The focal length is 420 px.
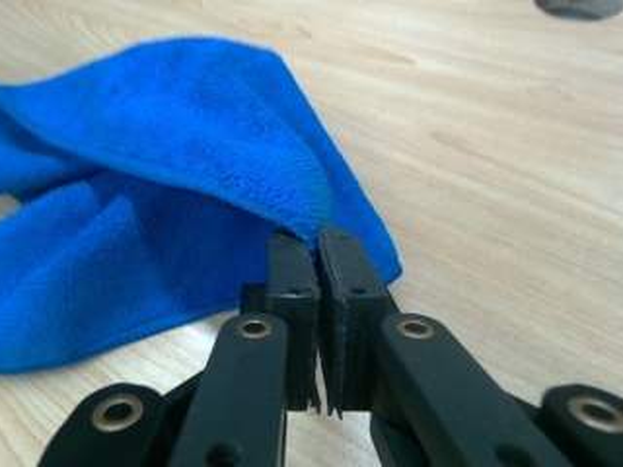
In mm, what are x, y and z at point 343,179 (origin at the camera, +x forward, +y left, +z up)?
(173, -13, 22)

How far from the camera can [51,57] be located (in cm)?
29.2

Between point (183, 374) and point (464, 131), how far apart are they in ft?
0.574

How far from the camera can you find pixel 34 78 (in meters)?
0.277

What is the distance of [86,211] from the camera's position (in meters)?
0.167

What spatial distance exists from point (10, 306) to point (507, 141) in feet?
0.758

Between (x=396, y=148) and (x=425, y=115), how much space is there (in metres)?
0.030

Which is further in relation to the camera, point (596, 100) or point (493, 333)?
point (596, 100)

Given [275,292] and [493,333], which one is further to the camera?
[493,333]

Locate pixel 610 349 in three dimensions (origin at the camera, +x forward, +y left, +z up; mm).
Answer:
(154, -102, -40)

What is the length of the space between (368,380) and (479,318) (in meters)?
0.098

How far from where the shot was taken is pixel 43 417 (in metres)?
0.146

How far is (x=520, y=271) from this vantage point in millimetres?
173

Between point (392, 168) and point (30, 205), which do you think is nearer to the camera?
point (30, 205)

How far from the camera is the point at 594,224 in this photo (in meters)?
0.184

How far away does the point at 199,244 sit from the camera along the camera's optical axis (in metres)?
0.166

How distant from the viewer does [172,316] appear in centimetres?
16.6
